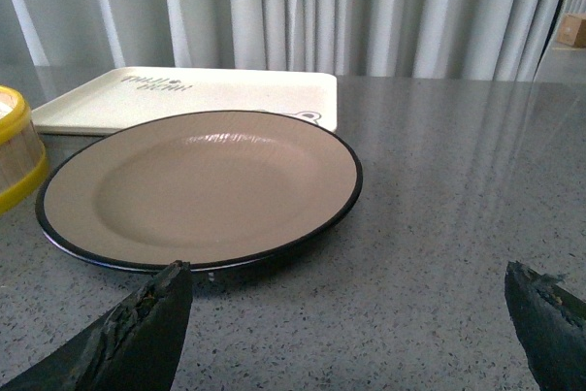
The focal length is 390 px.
**The plate located at (193, 186) closer than 0.58m to the fingertips? Reply YES or NO.**
YES.

